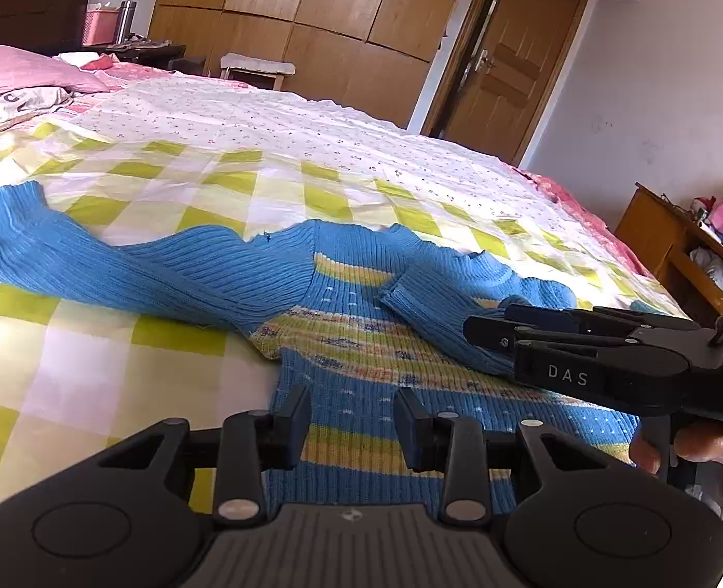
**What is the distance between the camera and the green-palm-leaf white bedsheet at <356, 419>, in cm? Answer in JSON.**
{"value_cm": null}

**Find a yellow-checked bedsheet and give the pixel. Answer in JSON.**
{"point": [88, 350]}

